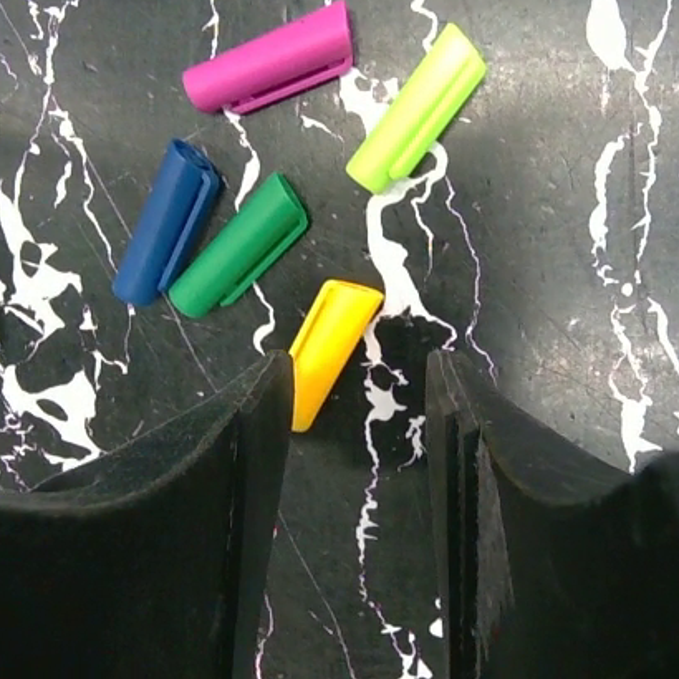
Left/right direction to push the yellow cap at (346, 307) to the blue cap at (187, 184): left.
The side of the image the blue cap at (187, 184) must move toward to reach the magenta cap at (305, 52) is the right.
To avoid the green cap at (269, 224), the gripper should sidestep right.
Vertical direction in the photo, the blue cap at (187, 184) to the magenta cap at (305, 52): up.
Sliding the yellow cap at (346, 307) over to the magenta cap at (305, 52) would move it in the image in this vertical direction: up.
